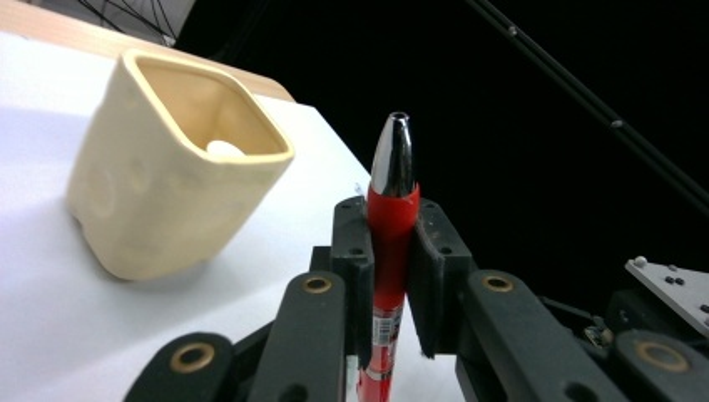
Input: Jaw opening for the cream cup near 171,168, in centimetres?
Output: 10.3 cm
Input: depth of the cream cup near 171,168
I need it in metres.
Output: 0.169 m
